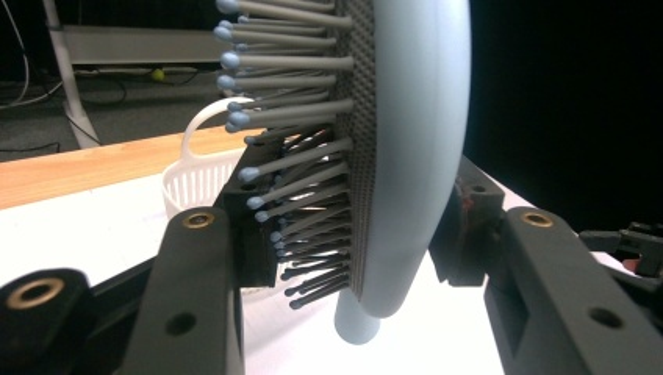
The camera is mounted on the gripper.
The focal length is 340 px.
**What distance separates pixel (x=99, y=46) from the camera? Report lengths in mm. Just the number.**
1356

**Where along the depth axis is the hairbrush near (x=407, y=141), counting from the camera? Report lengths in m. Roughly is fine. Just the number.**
0.06

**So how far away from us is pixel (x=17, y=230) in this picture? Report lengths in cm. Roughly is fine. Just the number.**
29

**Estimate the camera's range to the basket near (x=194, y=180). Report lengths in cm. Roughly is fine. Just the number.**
29

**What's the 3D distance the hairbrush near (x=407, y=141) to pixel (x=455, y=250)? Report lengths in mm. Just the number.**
41

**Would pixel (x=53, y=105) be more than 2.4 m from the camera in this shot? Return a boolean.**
False

